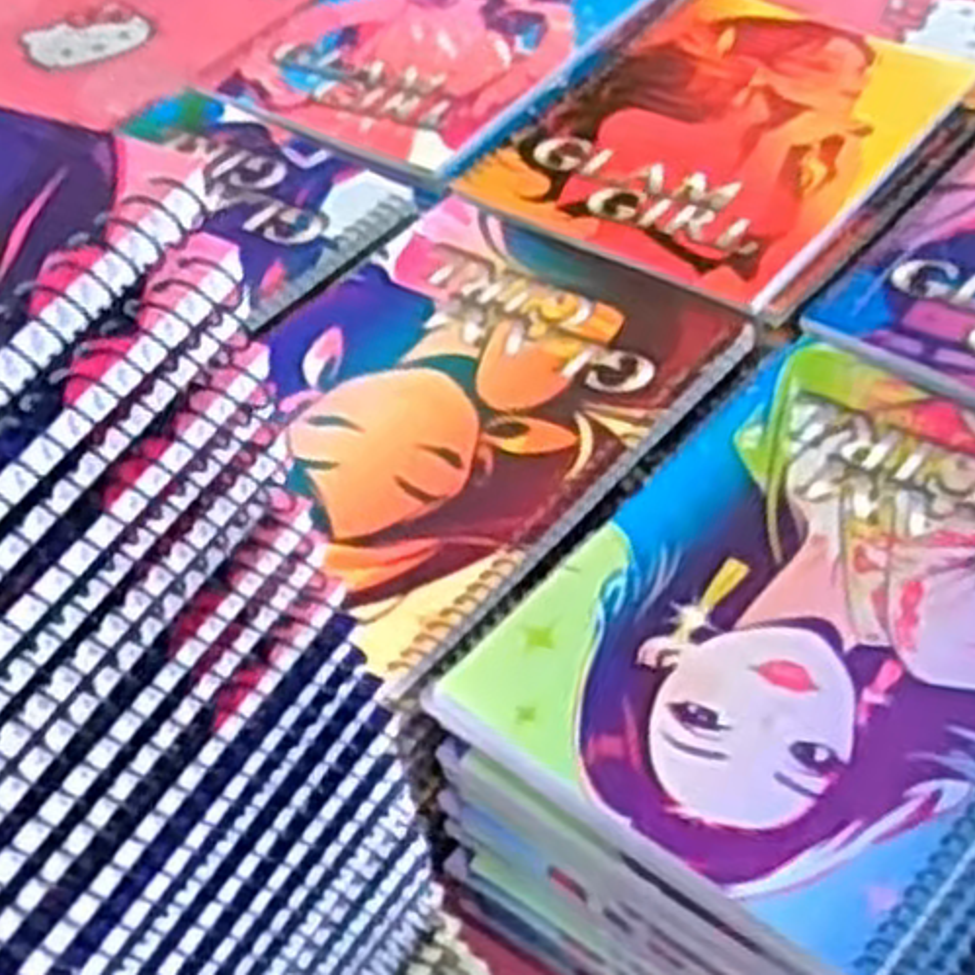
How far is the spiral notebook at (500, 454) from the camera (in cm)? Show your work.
Edge pixels: (732, 311), (372, 670)
Actual size ≈ 18.3 cm
Apparent size = √((732 − 372)² + (670 − 311)²) = 508 px
Focal length ≈ 1530 px
Distance from the camera = focal length × actual size / apparent size = 1530 × 18.3 / 508 = 55.1 cm
